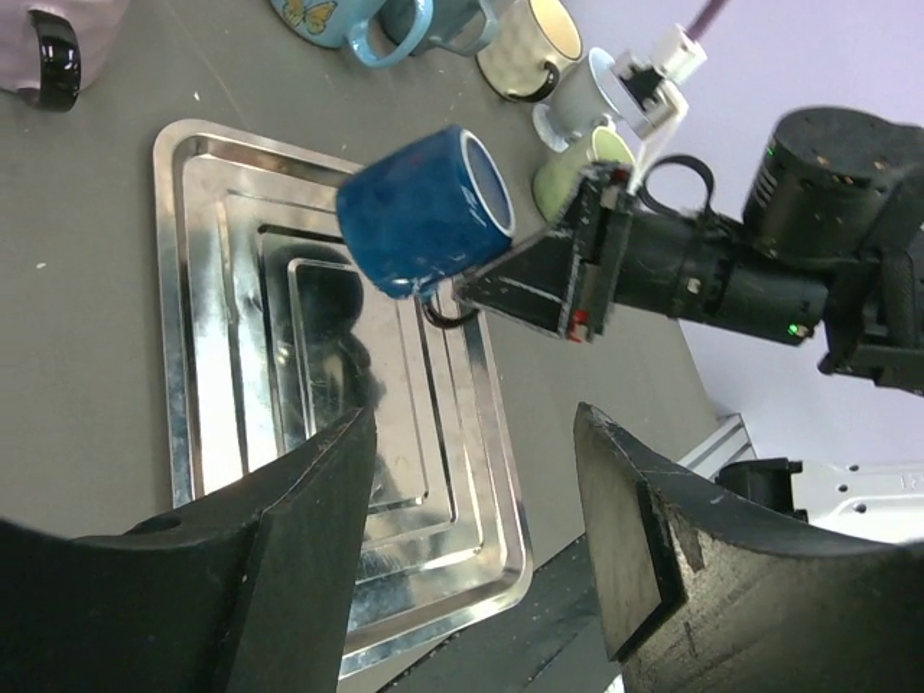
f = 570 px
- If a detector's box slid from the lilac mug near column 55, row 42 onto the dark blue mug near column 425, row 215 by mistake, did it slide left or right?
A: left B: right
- B
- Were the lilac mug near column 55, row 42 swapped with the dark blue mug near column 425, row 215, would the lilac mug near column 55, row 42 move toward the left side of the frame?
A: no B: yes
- A
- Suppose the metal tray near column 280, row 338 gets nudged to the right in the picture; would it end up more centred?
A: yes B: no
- A
